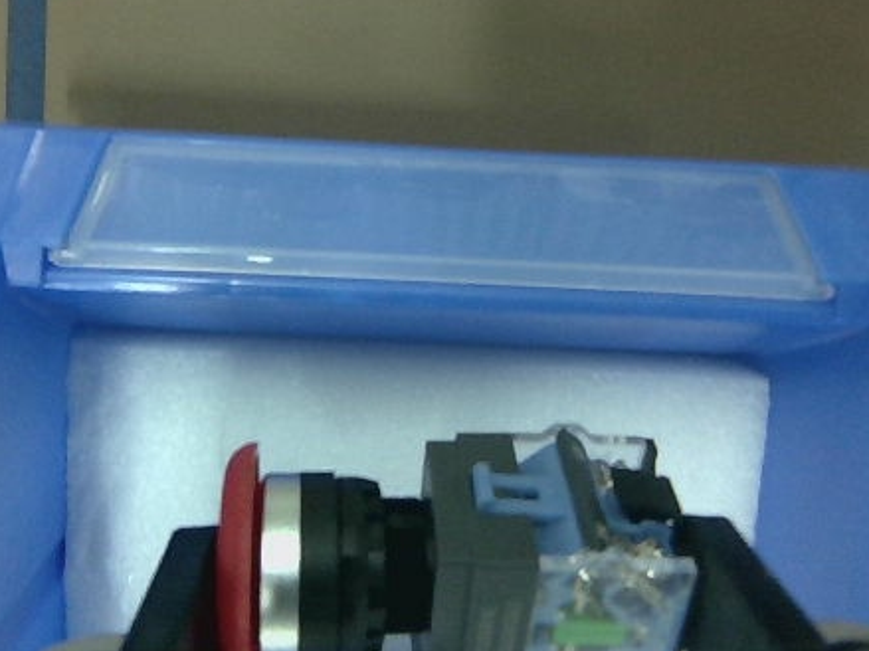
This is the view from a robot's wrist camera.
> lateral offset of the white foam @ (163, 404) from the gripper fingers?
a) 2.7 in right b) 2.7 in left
b
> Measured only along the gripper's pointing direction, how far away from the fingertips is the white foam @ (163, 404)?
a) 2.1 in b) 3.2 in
b
